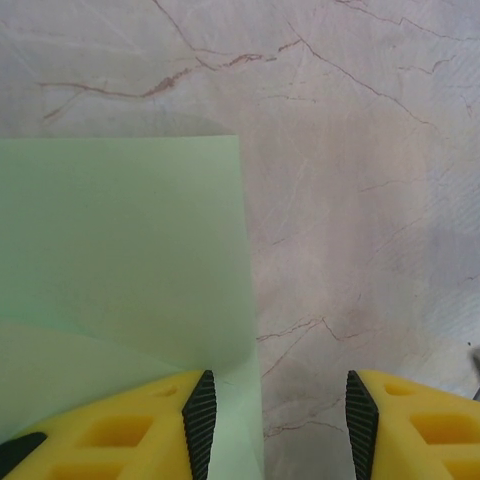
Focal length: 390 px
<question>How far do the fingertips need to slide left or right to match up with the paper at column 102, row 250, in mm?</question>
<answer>left 34</answer>
